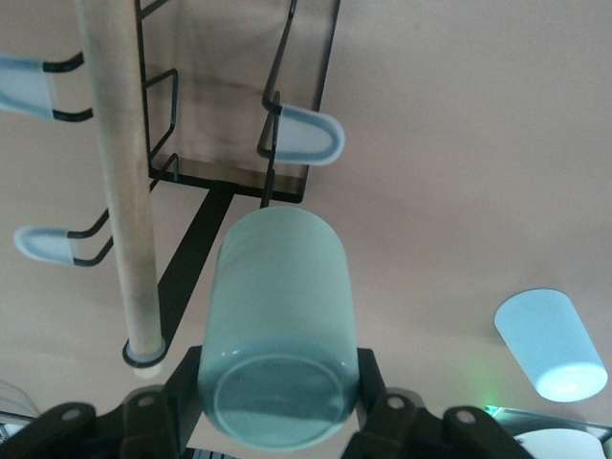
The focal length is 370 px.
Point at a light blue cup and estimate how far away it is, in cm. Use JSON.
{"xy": [279, 377], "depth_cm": 11.9}
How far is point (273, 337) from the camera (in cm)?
11.7
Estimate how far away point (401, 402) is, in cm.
11.2
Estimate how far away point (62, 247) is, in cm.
16.3
